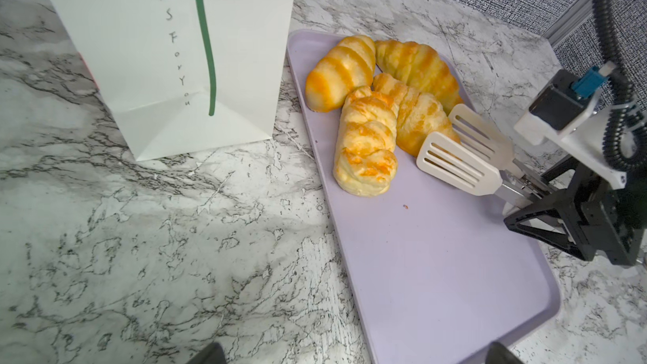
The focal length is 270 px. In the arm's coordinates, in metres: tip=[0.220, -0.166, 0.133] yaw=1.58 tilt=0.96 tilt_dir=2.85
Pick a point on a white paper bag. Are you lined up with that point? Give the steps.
White paper bag: at (168, 44)
Going straight down, the gripper lands at: (283, 349)
Error right in the picture ≈ -0.097 m
Error up in the picture ≈ 0.146 m
Picture right, in the arm's axes = (cos(yaw), sin(yaw)) = (cos(1.58), sin(1.58)) = (-0.009, 1.000)
Picture up, in the arm's axes = (-sin(yaw), cos(yaw)) = (-1.000, -0.009)
Move = error right · picture right + error up · picture up = -0.097 · (-0.009, 1.000) + 0.146 · (-1.000, -0.009) = (-0.145, -0.098) m
Goal = tip + move = (0.220, -0.166) + (-0.145, -0.098) = (0.075, -0.264) m
Length of the move = √((-0.145)² + (-0.098)²) = 0.175 m
Lined up (within 0.02 m)? 0.175 ≥ 0.02, so no
